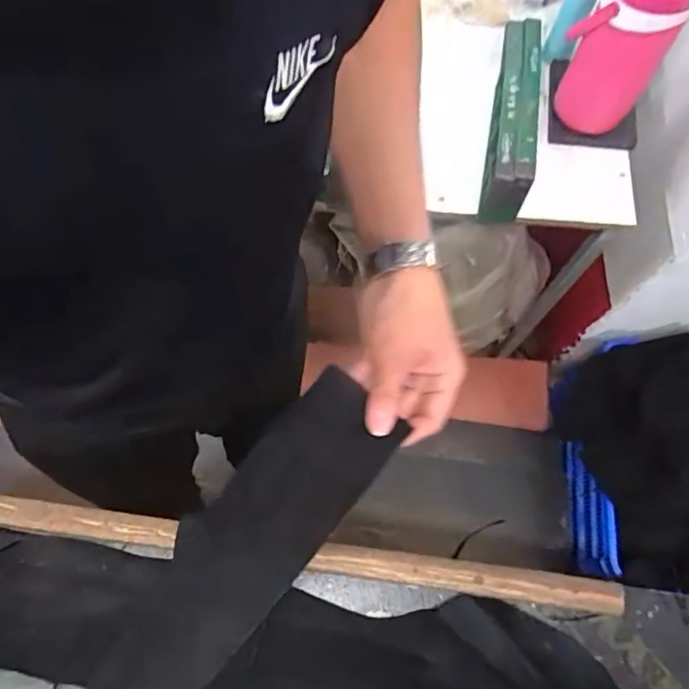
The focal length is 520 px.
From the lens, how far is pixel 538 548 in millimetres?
1359

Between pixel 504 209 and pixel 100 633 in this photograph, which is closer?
pixel 100 633

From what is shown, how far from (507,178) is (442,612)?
0.744 m

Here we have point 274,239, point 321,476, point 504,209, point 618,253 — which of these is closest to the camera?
point 274,239

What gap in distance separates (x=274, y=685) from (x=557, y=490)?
1.205 m

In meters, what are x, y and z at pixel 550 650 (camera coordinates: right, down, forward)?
(0.181, 0.274, 0.455)

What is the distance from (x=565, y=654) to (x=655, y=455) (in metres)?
1.003

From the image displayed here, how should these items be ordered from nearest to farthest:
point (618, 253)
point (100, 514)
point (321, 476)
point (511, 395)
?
1. point (321, 476)
2. point (100, 514)
3. point (618, 253)
4. point (511, 395)

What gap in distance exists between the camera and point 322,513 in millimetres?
375

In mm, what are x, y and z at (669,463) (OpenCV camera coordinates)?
(739, 286, 1271)

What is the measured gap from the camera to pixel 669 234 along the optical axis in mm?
1181

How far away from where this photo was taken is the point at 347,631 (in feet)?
1.468

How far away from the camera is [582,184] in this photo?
43.55 inches

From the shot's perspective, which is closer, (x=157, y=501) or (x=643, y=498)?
(x=157, y=501)

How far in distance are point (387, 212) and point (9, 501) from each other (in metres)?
0.436

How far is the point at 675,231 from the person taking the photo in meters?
1.164

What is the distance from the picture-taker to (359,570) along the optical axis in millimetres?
458

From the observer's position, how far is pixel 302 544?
0.367 metres

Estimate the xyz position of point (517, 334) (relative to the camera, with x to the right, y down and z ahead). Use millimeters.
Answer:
(483, -13, 1572)

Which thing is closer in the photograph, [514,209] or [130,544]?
[130,544]

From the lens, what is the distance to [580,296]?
59.31 inches

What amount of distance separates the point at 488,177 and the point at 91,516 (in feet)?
2.910

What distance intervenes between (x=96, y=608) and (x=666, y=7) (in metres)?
1.113
